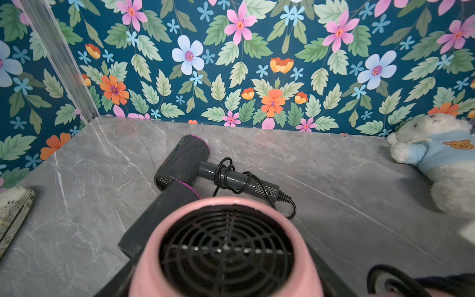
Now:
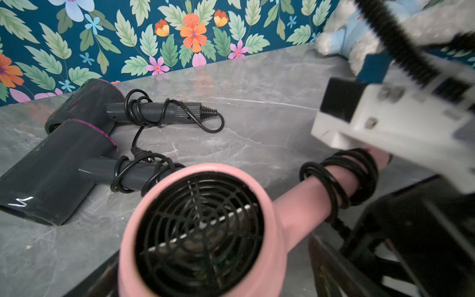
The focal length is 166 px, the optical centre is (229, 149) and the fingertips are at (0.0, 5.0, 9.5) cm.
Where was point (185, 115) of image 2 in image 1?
[262, 193]
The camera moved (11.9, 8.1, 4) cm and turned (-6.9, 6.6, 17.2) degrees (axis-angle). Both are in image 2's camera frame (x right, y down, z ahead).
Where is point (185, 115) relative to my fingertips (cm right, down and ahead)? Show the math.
In image 1: (262, 193)
Lens distortion: small
Without the rotation = (262, 193) rotated by (6.9, -6.6, -17.2) degrees = (250, 163)
Disparity in x = 250 - 185 = 65 px
Pixels from centre = 250 - 229 = 21 px
Depth = (focal length × move right - pixels from centre × move ahead) / disparity = (166 × 11.9 - 21 × 4) / 65 = (1975.4 - 84) / 65 = 1891.4 / 65 = 29.1 cm
Right of the camera ≈ -7.8 cm
Down from the camera ≈ -5.6 cm
From the fingertips = (right, down, depth) - fingertips = (-7.8, -5.6, 29.1) - (0.0, 5.0, 9.5) = (-7.8, -10.6, 19.6) cm
Between the fingers? no
